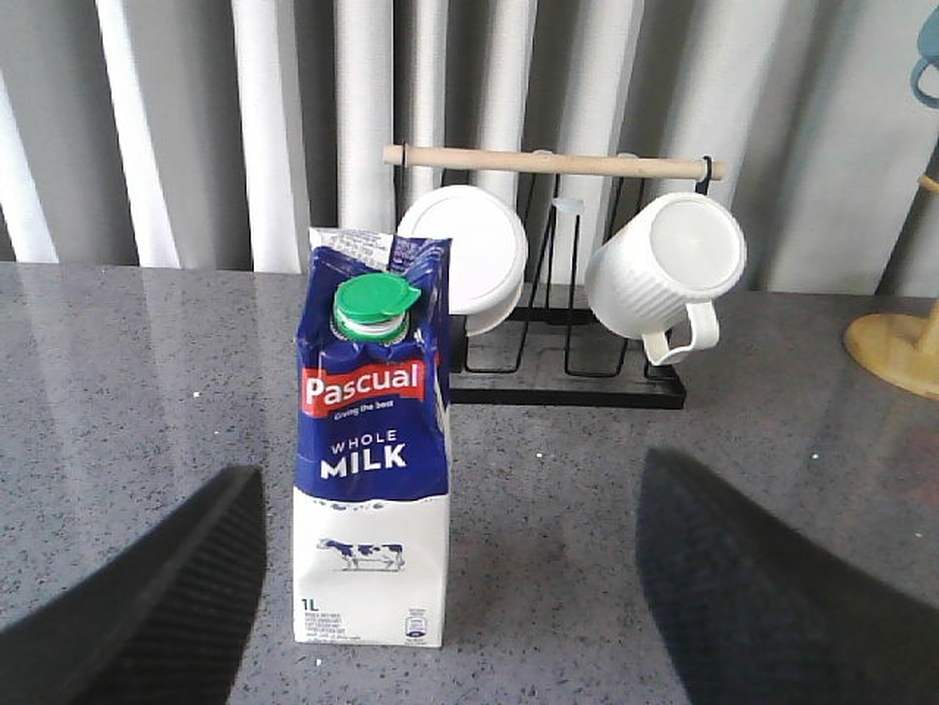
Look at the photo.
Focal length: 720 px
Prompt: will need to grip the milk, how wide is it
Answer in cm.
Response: 6

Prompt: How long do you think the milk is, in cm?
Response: 21

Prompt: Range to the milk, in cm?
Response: 30

